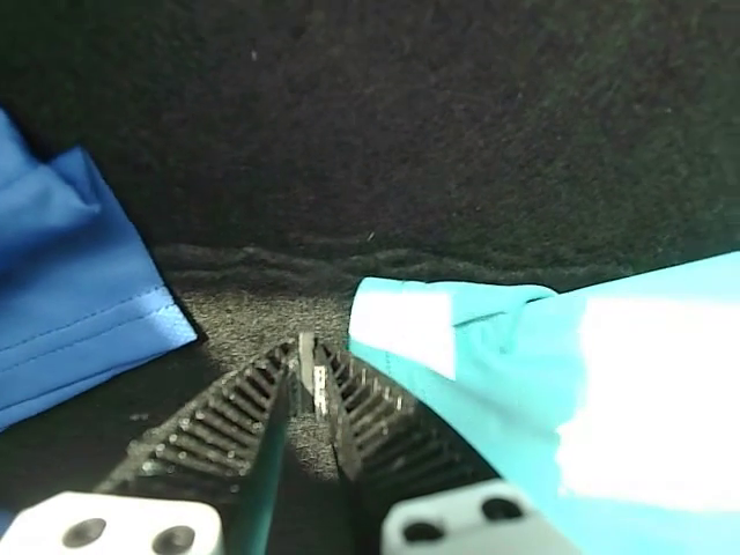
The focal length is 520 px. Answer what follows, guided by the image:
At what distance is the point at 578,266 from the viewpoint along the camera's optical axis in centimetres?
15.2

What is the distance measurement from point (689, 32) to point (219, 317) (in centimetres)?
14.7

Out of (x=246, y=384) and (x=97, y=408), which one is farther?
(x=97, y=408)

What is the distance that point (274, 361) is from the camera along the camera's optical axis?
12.1cm

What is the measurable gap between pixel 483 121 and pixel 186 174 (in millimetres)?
81

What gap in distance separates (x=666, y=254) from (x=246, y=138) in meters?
0.122

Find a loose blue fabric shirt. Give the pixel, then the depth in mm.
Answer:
[69, 289], 154 mm

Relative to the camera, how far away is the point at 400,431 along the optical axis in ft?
0.318

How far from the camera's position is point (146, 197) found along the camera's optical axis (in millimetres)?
148

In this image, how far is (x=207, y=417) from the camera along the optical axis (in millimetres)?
98

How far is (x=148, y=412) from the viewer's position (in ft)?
0.570

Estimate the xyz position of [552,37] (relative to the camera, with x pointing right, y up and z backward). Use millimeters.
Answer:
(48, 57, -130)

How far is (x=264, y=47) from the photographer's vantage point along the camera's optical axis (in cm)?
13.2

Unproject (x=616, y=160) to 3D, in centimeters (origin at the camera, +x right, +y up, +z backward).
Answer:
(7.0, 2.9, -14.2)

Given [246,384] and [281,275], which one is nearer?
[246,384]

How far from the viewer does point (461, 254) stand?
152 millimetres

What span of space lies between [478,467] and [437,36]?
0.321ft
